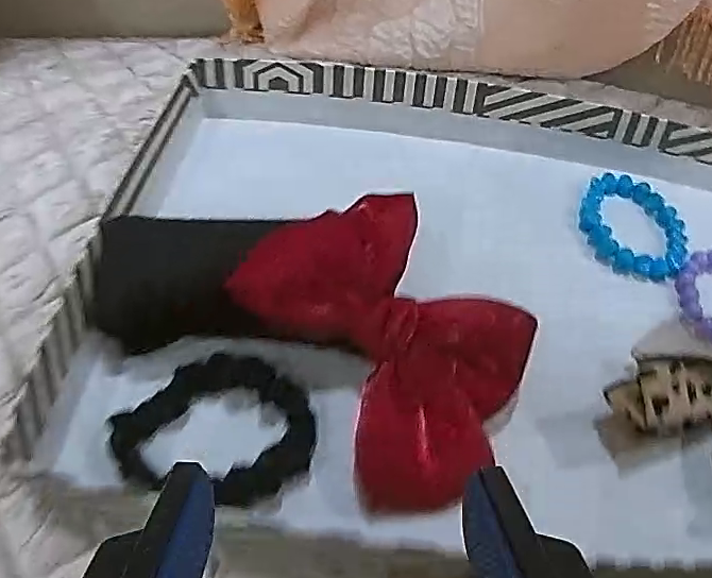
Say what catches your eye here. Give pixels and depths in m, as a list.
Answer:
- red bow (408, 336): 0.216 m

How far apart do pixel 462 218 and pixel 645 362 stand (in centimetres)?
12.0

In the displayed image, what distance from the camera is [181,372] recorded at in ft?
0.742

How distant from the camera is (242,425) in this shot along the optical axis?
225 millimetres

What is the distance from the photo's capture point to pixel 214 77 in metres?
0.324

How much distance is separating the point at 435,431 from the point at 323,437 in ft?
0.134

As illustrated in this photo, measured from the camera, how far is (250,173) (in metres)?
0.313

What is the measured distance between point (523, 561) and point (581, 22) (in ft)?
1.149

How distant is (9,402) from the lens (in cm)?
23.0

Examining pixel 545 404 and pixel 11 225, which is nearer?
pixel 545 404

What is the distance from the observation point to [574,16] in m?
0.352

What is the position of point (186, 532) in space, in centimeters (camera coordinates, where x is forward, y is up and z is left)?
(9.7, -3.9, 2.7)

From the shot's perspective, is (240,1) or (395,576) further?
(240,1)

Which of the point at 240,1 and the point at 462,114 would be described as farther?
the point at 240,1

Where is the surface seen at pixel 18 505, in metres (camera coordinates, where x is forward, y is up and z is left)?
(0.201, -0.075, 0.119)

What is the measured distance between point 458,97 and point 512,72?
3.57 inches

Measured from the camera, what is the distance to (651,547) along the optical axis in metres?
0.202

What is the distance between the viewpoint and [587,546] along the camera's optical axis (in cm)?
20.1
